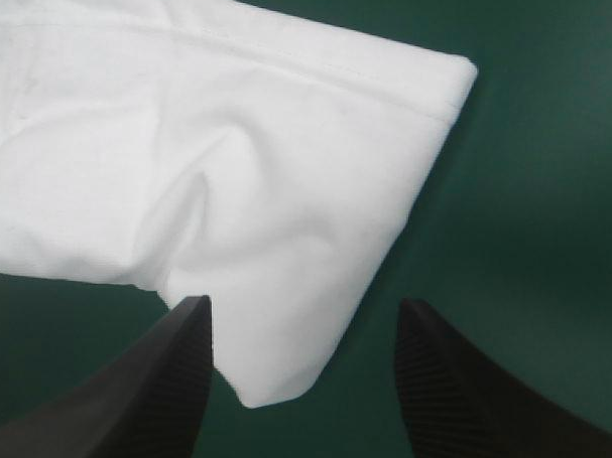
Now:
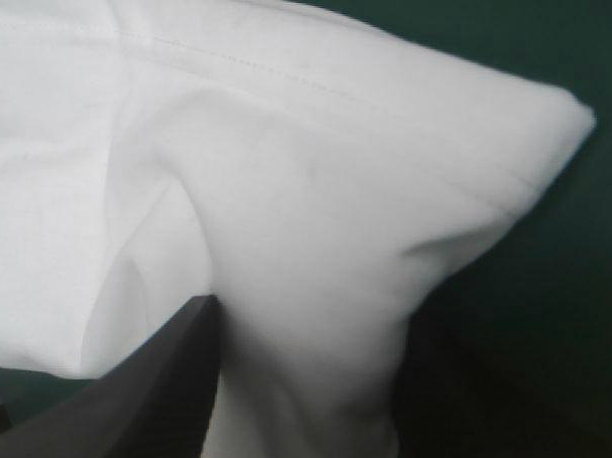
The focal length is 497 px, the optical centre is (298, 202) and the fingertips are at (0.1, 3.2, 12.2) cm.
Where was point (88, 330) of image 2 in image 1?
[139, 235]
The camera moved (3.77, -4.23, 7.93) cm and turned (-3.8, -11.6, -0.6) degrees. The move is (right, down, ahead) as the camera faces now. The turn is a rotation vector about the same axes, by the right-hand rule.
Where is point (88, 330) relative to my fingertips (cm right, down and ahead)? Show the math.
In image 1: (139, 235)
Lens distortion: small
With the camera's turn undone = (139, 235) rotated by (3.8, 11.6, 0.6) degrees = (245, 200)
Parallax in x = 245 - 88 = 157 px
Pixels from centre = 245 - 298 = -53 px
Depth = (focal length * move right - pixels from centre * move ahead) / parallax = (497 * 3.77 - (-53) * 7.93) / 157 = (1873.69 - (-420.29)) / 157 = 2293.98 / 157 = 14.6 cm
Right of the camera = (x - centre x) * depth / focal length = (88 - 298) * 14.6 / 497 = -6.2 cm
Down from the camera = (y - centre y) * depth / focal length = (330 - 202) * 14.6 / 497 = 3.8 cm
From the fingertips = (right, down, depth) - fingertips = (-6.2, 3.8, 14.6) - (0.1, 3.2, 12.2) = (-6.3, 0.6, 2.4) cm
Is that point where the fingertips would close? no
